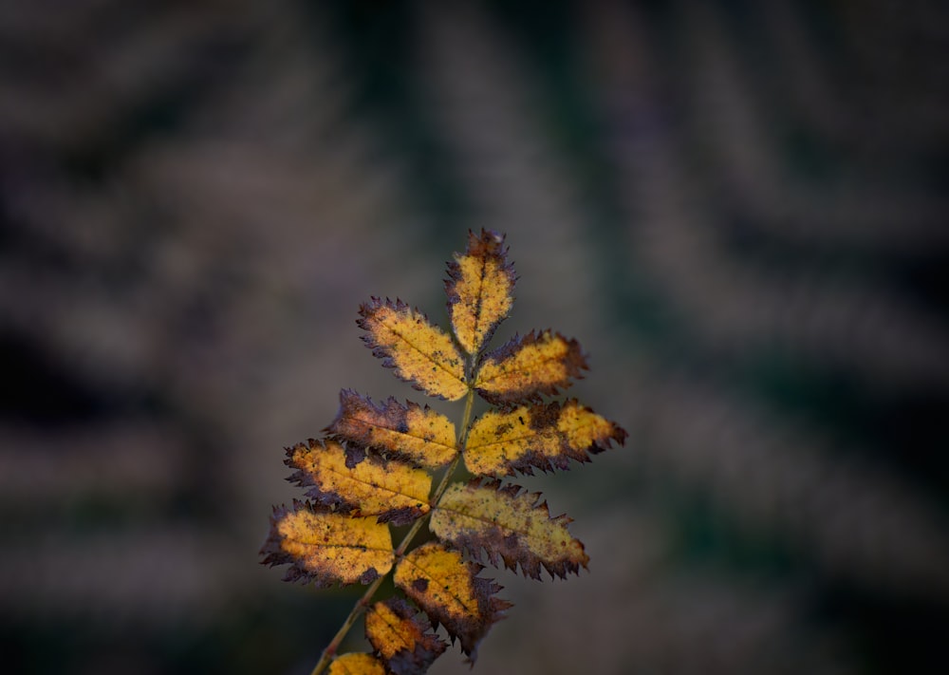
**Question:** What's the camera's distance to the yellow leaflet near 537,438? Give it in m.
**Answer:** 0.101 meters.

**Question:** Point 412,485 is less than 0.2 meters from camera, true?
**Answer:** yes

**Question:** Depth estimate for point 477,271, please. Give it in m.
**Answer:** Point 477,271 sits about 0.102 meters away.

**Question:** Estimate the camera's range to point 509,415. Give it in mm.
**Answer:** It's about 103 millimeters away.

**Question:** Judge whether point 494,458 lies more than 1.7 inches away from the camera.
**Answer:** yes

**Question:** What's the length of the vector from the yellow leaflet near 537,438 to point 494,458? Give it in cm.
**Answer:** I'd say 0.6 centimeters.

